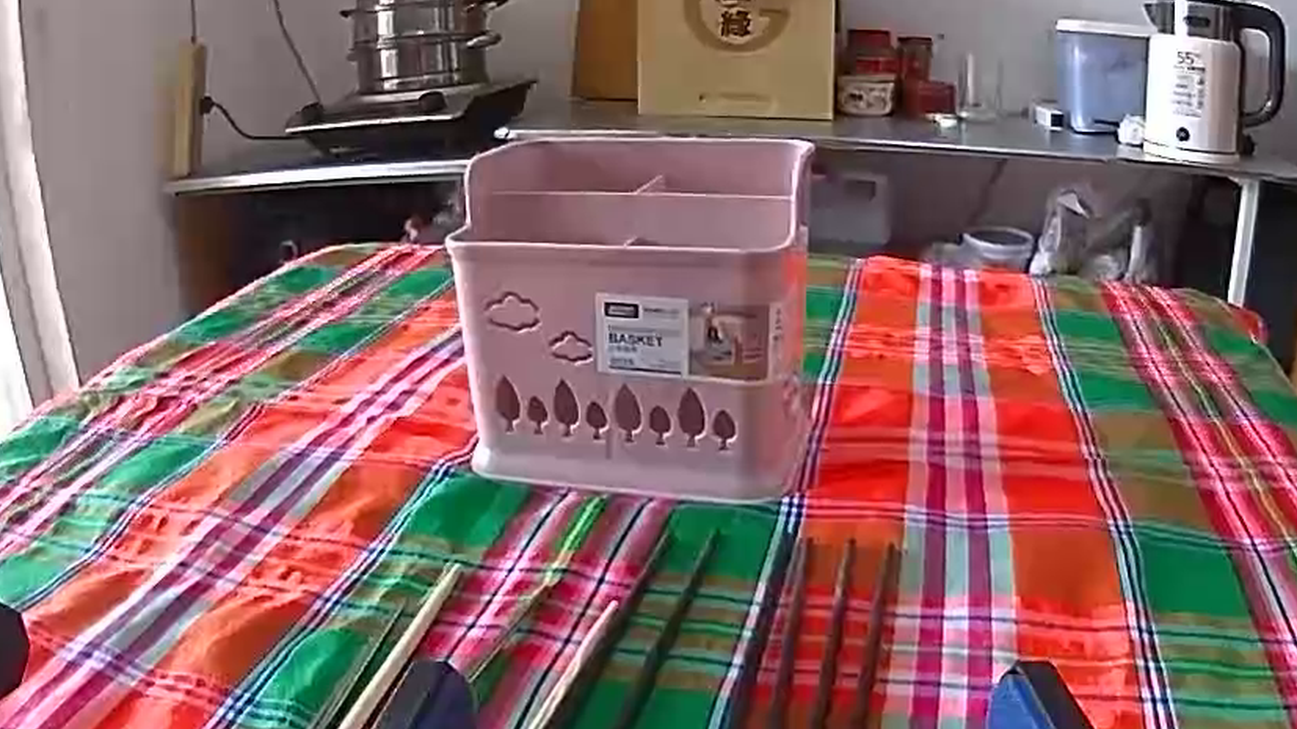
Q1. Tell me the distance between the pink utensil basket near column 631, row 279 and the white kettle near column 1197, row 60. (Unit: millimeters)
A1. 1126 millimeters

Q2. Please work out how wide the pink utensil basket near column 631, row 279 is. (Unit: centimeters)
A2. 14.7 centimeters

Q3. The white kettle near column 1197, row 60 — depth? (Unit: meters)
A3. 1.145 meters

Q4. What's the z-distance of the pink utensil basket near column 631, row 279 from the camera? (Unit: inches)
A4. 15.0 inches

